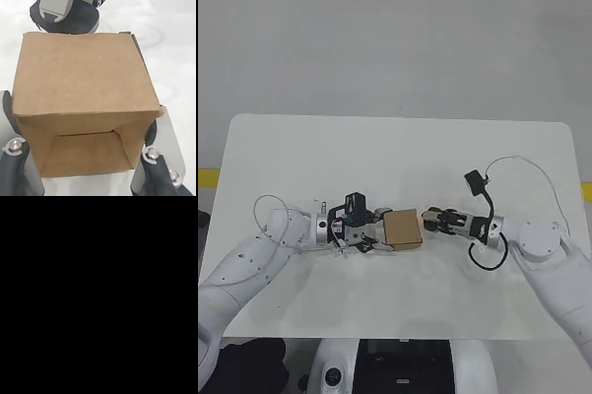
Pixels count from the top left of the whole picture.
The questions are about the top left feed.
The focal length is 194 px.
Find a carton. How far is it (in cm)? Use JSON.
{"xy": [82, 72], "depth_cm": 11.1}
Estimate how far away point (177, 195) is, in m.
0.072
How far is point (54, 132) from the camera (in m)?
0.110
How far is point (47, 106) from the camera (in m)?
0.095
